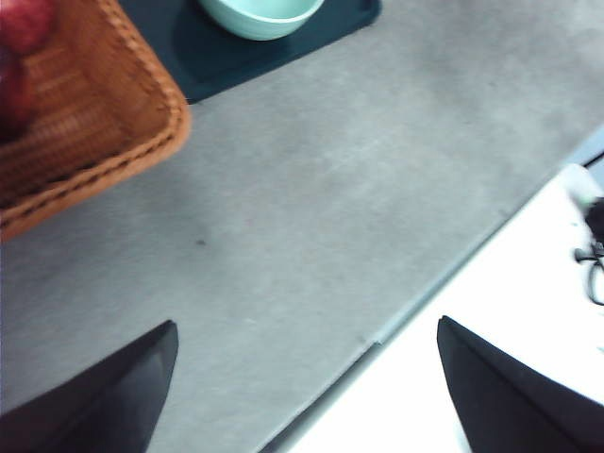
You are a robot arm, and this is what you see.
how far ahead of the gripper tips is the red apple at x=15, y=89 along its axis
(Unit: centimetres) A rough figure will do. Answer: 17 centimetres
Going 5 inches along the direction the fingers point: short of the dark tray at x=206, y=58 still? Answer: yes
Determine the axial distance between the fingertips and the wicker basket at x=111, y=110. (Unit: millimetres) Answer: 234 millimetres
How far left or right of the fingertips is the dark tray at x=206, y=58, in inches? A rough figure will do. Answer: left by 4 inches
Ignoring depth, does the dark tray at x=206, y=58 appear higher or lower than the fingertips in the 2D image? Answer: higher
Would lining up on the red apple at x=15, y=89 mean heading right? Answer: no
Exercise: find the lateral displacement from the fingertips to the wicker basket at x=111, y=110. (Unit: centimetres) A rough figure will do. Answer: left by 15 centimetres
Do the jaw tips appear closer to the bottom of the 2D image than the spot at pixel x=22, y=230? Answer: yes
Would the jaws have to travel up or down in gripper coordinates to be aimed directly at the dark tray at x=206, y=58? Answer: up
